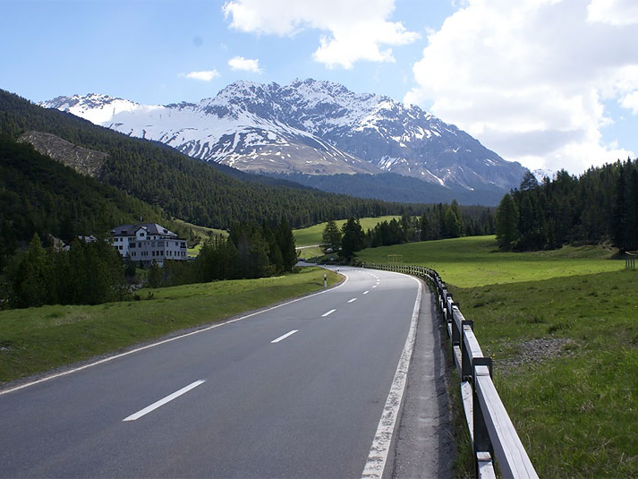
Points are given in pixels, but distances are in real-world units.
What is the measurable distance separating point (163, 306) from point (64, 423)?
15.8 meters

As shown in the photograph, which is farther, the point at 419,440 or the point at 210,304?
the point at 210,304

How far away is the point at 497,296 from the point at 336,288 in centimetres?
1832

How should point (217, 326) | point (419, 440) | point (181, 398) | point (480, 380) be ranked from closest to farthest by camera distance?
point (480, 380), point (419, 440), point (181, 398), point (217, 326)

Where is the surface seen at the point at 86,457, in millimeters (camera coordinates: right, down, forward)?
(-2463, 2313, 5439)

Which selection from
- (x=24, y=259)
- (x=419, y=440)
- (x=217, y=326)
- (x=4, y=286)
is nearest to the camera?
(x=419, y=440)

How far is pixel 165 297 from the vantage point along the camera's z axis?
134 feet

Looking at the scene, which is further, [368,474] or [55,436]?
[55,436]

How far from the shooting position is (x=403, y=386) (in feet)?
28.6

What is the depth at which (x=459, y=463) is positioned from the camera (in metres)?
4.93

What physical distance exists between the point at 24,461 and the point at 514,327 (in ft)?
39.9

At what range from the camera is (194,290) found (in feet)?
156

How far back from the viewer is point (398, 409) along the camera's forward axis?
287 inches

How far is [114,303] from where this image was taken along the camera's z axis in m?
28.4

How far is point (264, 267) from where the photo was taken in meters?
79.1

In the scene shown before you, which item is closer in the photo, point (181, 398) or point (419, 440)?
point (419, 440)

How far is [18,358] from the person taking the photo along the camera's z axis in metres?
11.5

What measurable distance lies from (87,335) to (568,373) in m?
12.3

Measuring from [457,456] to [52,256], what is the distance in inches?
2275

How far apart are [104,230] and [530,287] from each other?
123ft

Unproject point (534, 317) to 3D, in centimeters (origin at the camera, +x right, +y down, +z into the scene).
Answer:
(635, 230, 1515)

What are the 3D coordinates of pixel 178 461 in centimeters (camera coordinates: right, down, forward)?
(-144, 228, 528)

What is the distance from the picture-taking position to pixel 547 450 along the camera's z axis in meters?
4.87
